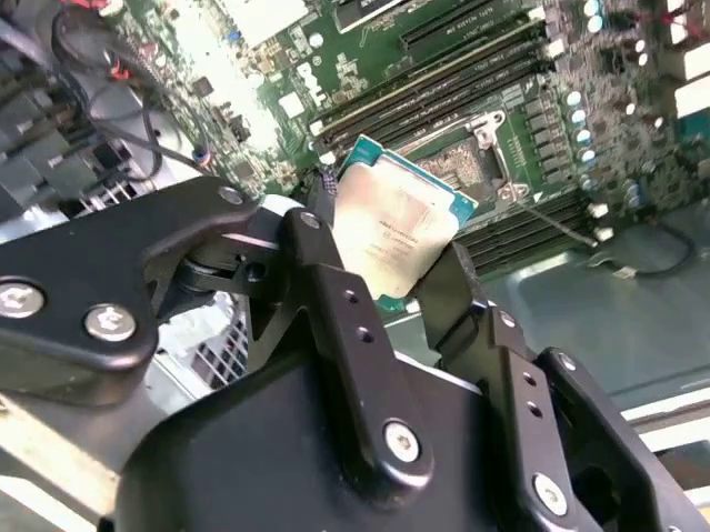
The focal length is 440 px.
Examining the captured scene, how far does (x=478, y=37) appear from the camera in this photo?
0.258m

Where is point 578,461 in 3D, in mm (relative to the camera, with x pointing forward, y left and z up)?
(98, -50, -44)

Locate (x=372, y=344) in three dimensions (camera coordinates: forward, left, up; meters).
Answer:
(0.078, -0.003, -0.014)

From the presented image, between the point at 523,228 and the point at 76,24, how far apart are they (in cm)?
31.9

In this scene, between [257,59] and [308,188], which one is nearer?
[308,188]

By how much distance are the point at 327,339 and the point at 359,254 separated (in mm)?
78

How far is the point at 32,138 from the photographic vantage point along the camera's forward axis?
0.731ft

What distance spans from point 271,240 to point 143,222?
0.031m

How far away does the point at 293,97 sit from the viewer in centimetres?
28.2

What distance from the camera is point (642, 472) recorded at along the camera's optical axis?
86 millimetres

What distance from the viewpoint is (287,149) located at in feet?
0.985

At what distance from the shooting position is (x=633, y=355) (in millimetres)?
244

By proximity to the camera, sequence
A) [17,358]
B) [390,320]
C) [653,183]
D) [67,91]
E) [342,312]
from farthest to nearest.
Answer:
[390,320], [653,183], [67,91], [342,312], [17,358]

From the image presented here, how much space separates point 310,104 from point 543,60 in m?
0.144

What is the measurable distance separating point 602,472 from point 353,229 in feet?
0.308

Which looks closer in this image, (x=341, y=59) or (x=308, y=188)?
(x=308, y=188)

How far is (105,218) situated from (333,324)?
0.045 m

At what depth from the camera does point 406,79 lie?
27.2cm

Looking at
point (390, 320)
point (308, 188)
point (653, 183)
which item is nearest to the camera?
point (308, 188)

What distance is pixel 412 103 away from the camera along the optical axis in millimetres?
279

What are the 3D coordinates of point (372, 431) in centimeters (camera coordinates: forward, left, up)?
(6.1, -0.2, -2.3)

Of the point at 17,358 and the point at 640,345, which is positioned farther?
the point at 640,345

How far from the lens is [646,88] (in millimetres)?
272
